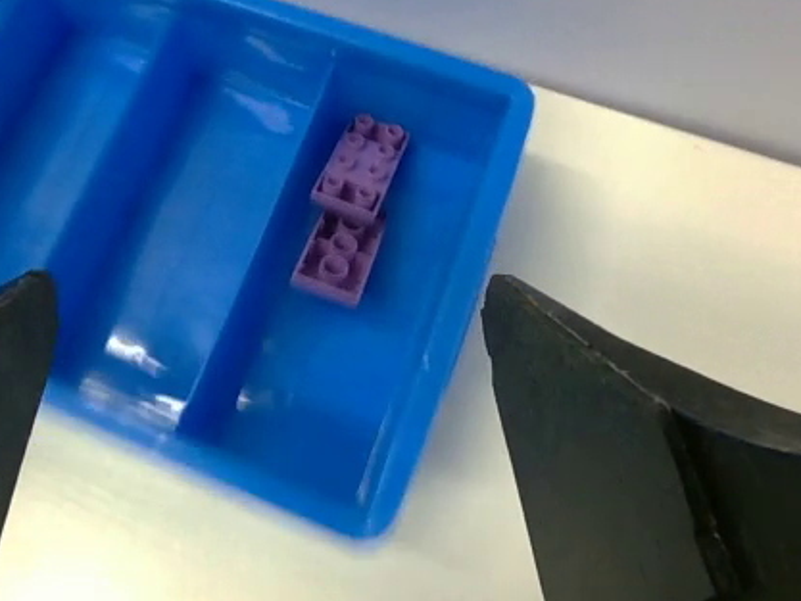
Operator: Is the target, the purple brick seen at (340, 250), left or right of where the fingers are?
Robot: Confirmed: right.
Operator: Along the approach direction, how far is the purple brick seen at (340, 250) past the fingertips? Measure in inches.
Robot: The purple brick seen at (340, 250) is 4.9in ahead.
